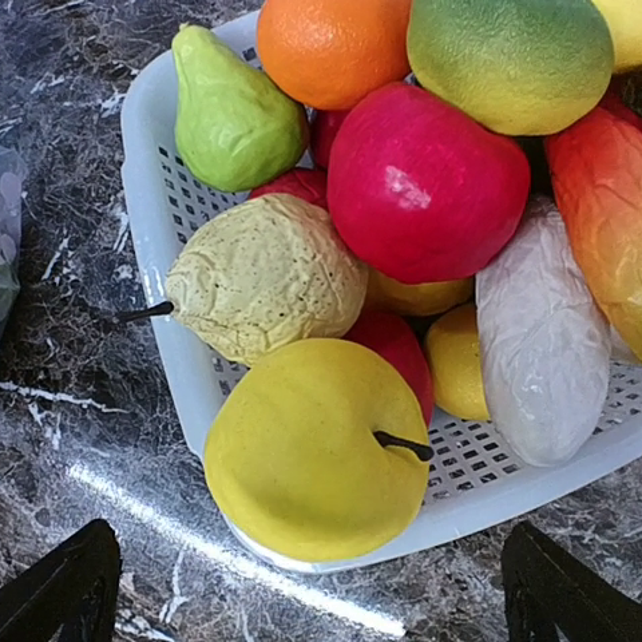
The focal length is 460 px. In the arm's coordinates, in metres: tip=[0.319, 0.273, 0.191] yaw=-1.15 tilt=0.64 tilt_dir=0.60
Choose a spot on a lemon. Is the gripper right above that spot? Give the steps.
Lemon: at (451, 337)
Going straight down, the gripper lands at: (324, 523)
Offset right in the image ≈ 0.052 m
Offset up in the image ≈ 0.064 m
Image right, in the arm's axes = (cos(yaw), sin(yaw)) = (cos(-1.15), sin(-1.15)) = (0.408, -0.913)
Image up, in the arm's axes = (-sin(yaw), cos(yaw)) = (0.913, 0.408)
Move = offset right × image right + offset up × image up = 0.052 × (0.408, -0.913) + 0.064 × (0.913, 0.408) = (0.080, -0.021) m
Target = tip + move = (0.319, 0.273) + (0.080, -0.021) = (0.399, 0.252) m
Distance to move = √(0.080² + (-0.021)²) = 0.083 m
Lined up (within 0.02 m)? 0.083 ≥ 0.02, so no
